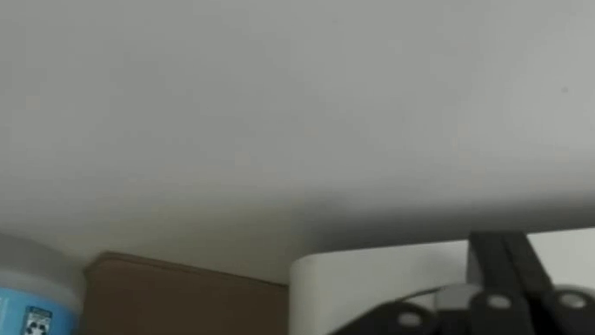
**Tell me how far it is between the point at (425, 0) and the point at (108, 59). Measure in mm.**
67 millimeters

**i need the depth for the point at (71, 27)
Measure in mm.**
134 millimeters

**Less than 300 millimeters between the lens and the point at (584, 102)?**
Yes

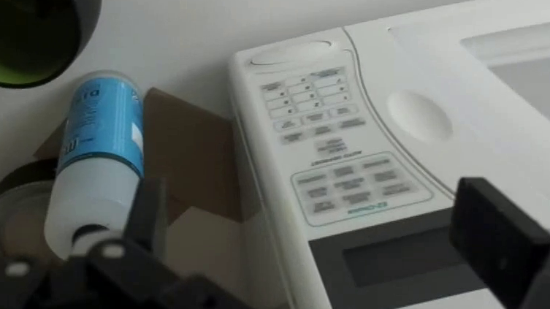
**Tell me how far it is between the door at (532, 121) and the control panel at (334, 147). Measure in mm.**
127 millimeters

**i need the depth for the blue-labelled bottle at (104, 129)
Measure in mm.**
368 millimeters

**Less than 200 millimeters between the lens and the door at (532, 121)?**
No

